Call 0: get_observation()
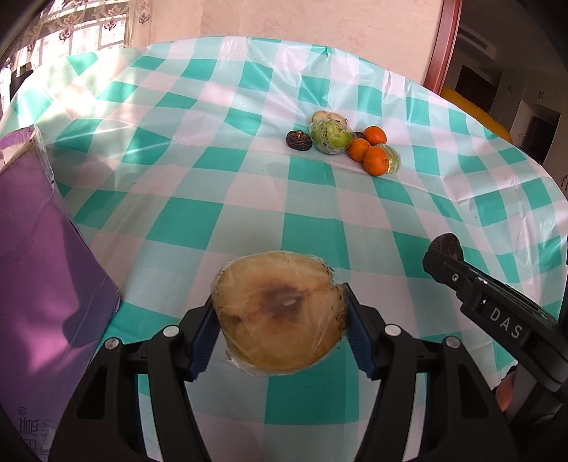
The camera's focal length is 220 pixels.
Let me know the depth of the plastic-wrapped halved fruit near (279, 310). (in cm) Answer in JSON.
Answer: {"estimate_cm": 9.1}
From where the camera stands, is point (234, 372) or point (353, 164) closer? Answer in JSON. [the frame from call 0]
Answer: {"estimate": "point (234, 372)"}
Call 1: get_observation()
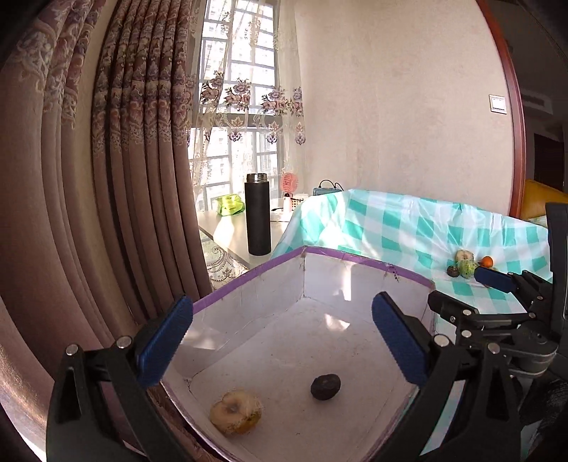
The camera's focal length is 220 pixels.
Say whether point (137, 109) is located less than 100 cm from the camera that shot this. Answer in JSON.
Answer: {"estimate": true}
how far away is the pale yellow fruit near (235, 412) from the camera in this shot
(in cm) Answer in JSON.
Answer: {"estimate_cm": 17.8}
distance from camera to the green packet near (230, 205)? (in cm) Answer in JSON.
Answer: {"estimate_cm": 102.2}
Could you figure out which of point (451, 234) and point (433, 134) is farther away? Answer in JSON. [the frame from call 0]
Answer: {"estimate": "point (433, 134)"}
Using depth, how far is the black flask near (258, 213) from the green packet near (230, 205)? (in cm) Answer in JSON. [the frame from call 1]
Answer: {"estimate_cm": 50.1}
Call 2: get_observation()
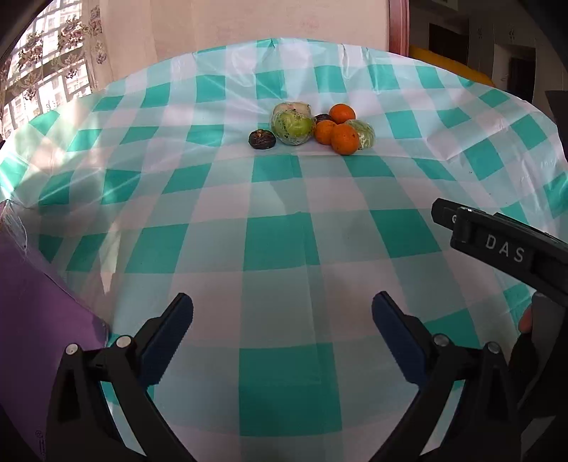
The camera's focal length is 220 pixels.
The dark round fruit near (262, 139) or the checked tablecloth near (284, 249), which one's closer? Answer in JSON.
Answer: {"estimate": "checked tablecloth"}
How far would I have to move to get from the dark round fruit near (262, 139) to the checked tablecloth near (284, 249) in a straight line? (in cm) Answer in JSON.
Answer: {"estimate_cm": 18.5}
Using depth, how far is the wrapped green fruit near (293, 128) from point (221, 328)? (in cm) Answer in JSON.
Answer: {"estimate_cm": 24.6}
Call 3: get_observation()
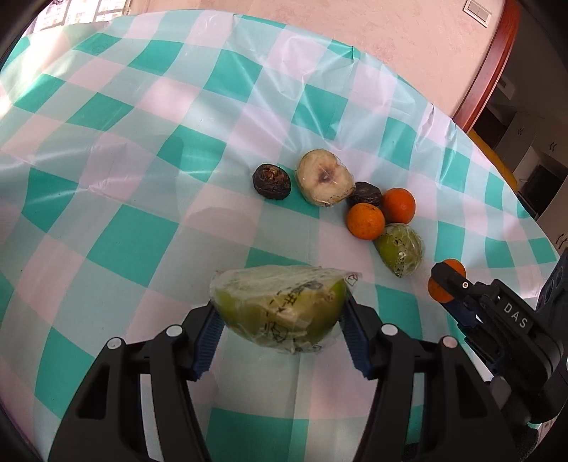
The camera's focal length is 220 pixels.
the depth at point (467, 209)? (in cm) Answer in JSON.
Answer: {"estimate_cm": 24.5}
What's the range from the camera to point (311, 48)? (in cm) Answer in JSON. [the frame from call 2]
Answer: {"estimate_cm": 29.3}
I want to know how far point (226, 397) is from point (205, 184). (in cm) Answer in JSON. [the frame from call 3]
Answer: {"estimate_cm": 17.2}
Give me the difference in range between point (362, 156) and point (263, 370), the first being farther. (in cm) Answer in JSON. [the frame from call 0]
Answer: {"estimate_cm": 21.6}
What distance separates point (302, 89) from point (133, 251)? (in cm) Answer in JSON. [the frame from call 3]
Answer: {"estimate_cm": 24.0}
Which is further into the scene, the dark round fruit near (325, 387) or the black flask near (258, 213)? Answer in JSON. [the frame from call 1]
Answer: {"estimate": "black flask"}
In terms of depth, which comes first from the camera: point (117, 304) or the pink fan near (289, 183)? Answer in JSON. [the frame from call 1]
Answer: {"estimate": "point (117, 304)"}
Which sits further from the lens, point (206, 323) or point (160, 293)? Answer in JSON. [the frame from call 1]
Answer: {"estimate": "point (160, 293)"}
